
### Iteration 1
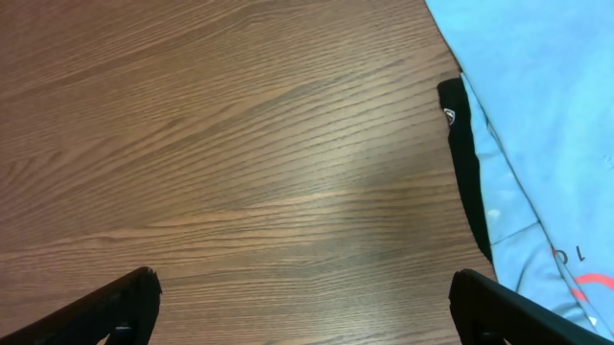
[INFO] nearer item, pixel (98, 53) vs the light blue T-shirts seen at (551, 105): the light blue T-shirts seen at (551, 105)
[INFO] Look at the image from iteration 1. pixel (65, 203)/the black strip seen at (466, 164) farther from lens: pixel (65, 203)

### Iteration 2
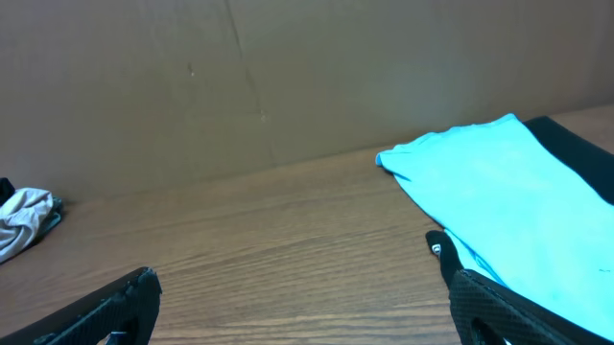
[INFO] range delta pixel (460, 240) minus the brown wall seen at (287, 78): -0.233 metres
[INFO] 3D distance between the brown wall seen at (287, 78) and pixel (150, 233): 0.357 metres
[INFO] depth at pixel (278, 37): 0.525 metres

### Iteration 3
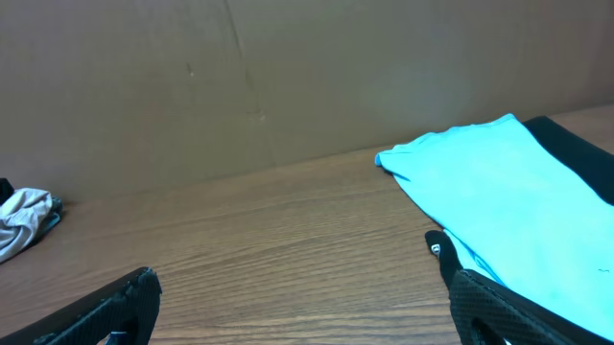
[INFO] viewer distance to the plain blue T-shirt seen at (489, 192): 0.385 metres
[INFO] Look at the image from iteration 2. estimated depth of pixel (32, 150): 0.654 metres
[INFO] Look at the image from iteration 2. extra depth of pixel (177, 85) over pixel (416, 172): 0.091 metres
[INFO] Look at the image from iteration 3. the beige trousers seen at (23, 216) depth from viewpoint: 0.572 metres
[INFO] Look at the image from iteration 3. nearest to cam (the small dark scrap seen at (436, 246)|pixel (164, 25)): the small dark scrap seen at (436, 246)
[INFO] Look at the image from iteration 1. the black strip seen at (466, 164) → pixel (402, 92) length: 0.095 metres
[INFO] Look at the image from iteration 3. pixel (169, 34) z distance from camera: 0.526 metres
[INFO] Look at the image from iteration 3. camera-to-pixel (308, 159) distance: 0.640 metres
